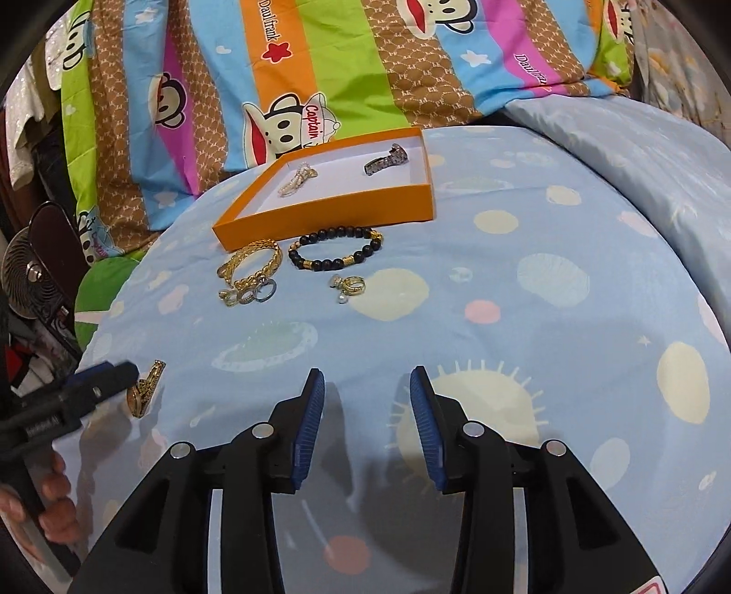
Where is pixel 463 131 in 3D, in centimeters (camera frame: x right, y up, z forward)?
(15.1, 27.6, 36.7)

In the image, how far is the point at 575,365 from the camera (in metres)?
0.110

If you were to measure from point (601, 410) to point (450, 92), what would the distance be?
547mm

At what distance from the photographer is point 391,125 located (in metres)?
0.474

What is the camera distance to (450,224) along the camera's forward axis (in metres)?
0.205

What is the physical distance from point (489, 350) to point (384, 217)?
0.438 feet

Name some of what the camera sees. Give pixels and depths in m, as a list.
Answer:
- pearl (350, 288): 0.183 m
- striped cartoon-monkey blanket (347, 69): 0.432 m

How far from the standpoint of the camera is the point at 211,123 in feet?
1.712

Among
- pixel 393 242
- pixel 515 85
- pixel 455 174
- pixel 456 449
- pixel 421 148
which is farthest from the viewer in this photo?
pixel 515 85

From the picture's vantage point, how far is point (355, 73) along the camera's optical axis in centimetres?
43.2

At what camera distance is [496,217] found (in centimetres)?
20.0

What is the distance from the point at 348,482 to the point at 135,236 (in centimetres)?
75.9

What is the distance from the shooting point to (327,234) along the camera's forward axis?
0.228 m

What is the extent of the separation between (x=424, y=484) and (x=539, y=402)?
6.2 centimetres

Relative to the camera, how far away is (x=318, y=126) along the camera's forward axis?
1.640ft

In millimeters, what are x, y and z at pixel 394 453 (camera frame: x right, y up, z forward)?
(12, -63, 111)

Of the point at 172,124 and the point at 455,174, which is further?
the point at 172,124

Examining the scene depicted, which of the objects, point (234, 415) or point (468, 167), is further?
point (468, 167)
